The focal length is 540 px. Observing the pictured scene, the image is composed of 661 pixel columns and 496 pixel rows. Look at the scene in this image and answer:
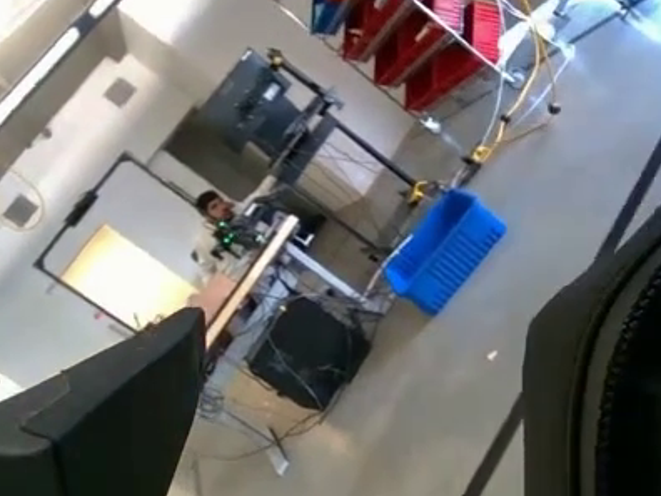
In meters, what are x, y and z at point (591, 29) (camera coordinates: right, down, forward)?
(1.495, -1.254, 3.080)

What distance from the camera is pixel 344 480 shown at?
2240mm

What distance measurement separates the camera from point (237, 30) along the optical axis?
12.061 ft

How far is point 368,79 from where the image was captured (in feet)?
12.88

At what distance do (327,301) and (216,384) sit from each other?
77.5 centimetres

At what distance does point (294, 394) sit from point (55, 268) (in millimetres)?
1669

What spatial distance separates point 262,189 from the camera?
351.9cm

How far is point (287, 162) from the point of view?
312.3cm

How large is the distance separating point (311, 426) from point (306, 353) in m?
0.42

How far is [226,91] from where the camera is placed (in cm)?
290.1

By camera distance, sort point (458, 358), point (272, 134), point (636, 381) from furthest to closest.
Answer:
point (272, 134) → point (458, 358) → point (636, 381)

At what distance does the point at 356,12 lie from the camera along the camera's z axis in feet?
11.87

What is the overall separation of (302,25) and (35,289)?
3.13 m

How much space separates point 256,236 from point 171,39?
4.981ft

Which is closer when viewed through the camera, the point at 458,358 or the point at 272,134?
the point at 458,358

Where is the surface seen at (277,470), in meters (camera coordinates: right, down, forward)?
(-0.283, 1.183, 2.880)

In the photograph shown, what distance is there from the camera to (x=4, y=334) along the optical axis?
15.208 feet

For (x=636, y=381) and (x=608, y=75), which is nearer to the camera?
(x=636, y=381)

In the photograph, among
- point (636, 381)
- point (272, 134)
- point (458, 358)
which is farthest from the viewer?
point (272, 134)

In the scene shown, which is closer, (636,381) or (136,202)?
(636,381)

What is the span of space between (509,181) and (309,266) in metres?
1.20

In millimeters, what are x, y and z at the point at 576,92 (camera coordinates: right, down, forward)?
(1239, -783, 2716)

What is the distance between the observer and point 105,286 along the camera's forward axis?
3.33 metres
